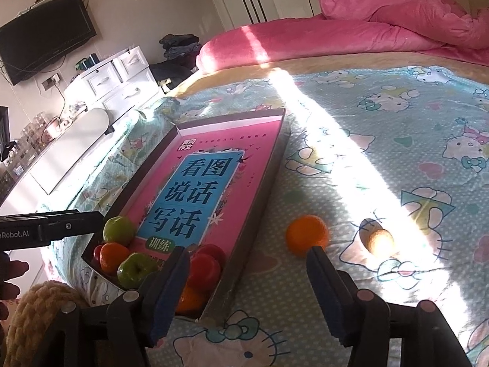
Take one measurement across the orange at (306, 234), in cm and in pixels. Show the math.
Actual size ≈ 3.8 cm
Edges: (287, 244), (326, 225)
Size in pixels = √((326 - 287)² + (244 - 225)²) = 43 px
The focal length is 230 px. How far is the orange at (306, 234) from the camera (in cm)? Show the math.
Depth = focal length · actual size / size in pixels = 230 · 3.8 / 43 = 20.3 cm
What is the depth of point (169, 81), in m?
1.544
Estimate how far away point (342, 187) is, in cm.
23.9
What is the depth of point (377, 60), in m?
0.472
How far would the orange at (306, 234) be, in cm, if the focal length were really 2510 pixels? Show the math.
Depth = focal length · actual size / size in pixels = 2510 · 3.8 / 43 = 221.8 cm
